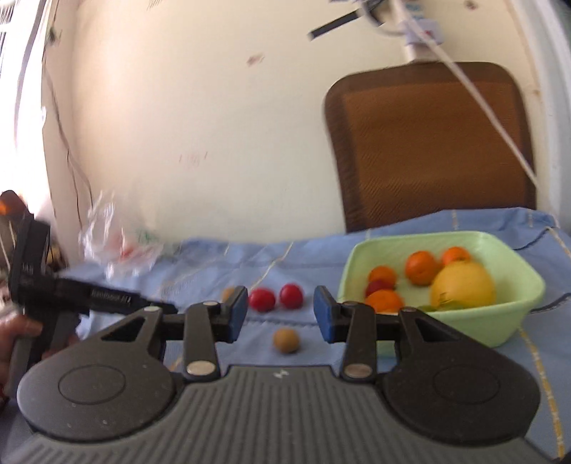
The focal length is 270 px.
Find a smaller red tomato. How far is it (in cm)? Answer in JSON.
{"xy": [262, 298], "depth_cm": 28.8}
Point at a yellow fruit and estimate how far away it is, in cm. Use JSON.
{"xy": [463, 282], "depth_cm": 16.7}
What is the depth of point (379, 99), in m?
0.373
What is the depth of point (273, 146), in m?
0.496
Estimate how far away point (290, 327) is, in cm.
25.6
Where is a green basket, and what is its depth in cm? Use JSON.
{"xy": [496, 319], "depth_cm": 12.9}
